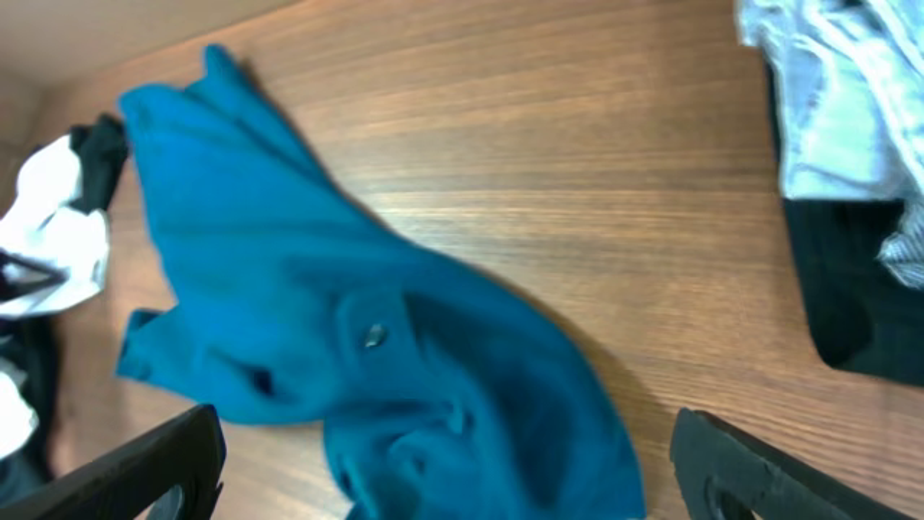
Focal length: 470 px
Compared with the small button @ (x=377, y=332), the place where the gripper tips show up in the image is lower.
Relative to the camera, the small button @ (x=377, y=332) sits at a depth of 213 mm.
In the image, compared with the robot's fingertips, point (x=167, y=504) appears lower.
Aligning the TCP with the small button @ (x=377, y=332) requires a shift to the left.
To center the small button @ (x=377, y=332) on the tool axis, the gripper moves 37 mm left and 48 mm down.
